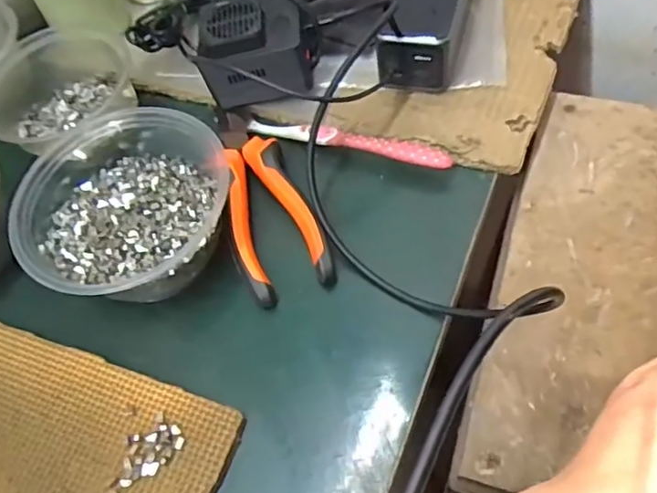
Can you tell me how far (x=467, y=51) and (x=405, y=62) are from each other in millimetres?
65

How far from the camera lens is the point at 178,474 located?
32.6 cm

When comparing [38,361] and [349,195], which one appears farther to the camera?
[349,195]

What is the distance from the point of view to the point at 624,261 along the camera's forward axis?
38.6 centimetres

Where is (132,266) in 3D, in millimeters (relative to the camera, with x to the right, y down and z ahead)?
(-117, 12, 357)

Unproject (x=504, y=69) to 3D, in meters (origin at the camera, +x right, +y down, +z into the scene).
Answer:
(0.131, -0.131, 0.448)

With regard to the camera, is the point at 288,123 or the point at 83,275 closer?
the point at 83,275

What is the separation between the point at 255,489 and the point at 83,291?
148 millimetres

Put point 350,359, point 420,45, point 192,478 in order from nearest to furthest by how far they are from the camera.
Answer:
point 192,478
point 350,359
point 420,45

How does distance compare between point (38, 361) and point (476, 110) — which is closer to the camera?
point (38, 361)

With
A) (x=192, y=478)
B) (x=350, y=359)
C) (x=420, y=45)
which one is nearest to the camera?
(x=192, y=478)

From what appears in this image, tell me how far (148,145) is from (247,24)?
109 millimetres

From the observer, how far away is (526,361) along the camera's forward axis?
14.27 inches

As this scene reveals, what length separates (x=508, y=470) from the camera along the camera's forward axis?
0.330 metres

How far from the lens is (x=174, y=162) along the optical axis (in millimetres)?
414

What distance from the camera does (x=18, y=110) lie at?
460 mm

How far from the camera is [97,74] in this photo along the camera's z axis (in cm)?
49.1

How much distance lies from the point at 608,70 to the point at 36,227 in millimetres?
530

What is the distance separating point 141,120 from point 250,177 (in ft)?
0.267

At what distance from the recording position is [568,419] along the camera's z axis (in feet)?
1.116

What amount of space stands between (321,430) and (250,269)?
106mm

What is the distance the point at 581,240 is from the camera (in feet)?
1.307

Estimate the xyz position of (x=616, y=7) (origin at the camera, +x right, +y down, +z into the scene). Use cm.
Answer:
(25.7, -21.3, 53.7)
